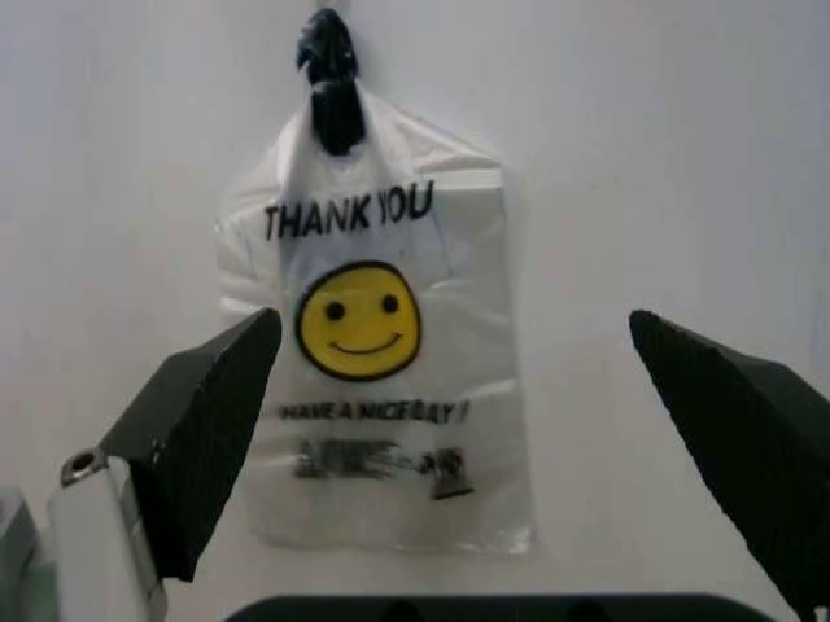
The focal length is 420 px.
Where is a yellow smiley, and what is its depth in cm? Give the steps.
Position in the image: (358, 318)
Endpoints: (296, 321), (419, 321)
Apparent size = 419 − 296 = 123 px
Actual size ≈ 12.5 cm
Distance = focal length × actual size / apparent size = 420 × 12.5 / 123 = 42.7 cm
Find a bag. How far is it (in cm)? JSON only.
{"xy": [391, 443], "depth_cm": 42.4}
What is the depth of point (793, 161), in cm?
32.4
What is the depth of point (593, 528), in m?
0.398
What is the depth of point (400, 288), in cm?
39.9
